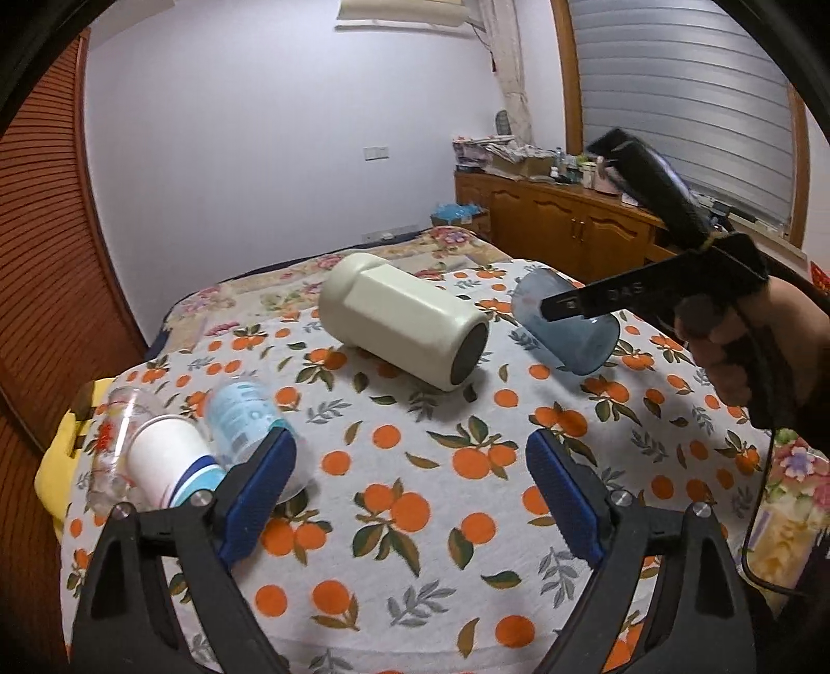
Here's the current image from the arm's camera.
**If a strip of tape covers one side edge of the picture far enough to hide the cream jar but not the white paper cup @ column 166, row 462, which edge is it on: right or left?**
right

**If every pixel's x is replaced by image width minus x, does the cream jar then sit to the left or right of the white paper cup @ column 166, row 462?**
left

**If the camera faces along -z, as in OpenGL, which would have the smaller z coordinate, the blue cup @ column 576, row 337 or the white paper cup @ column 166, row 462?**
the blue cup

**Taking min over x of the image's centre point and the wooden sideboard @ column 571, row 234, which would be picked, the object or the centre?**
the centre

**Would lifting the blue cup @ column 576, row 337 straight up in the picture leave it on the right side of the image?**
yes

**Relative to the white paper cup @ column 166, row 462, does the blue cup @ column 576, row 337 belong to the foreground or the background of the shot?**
the background

